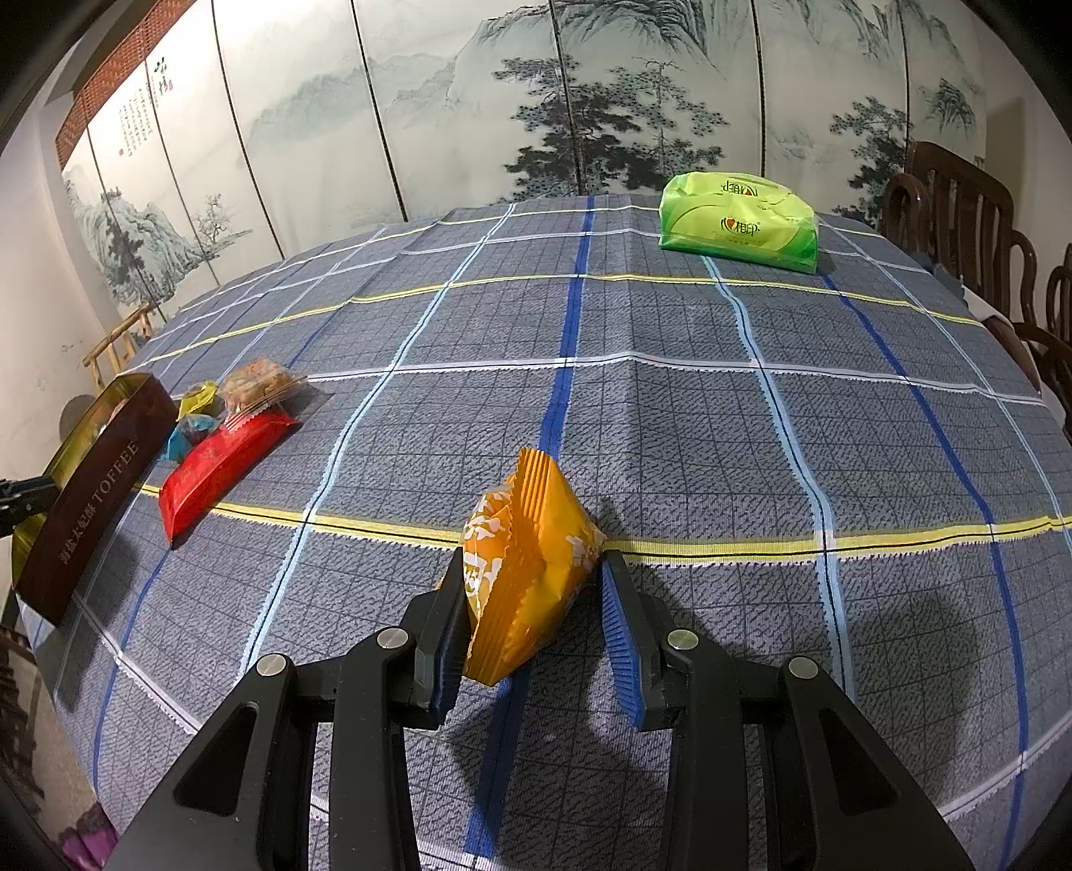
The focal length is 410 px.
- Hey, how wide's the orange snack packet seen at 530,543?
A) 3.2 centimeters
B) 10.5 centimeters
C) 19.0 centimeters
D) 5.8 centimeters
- A)
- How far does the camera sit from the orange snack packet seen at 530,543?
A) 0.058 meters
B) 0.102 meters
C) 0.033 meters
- B)
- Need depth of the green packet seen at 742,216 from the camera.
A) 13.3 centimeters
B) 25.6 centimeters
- B)
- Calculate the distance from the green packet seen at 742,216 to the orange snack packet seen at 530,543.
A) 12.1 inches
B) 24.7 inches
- A)
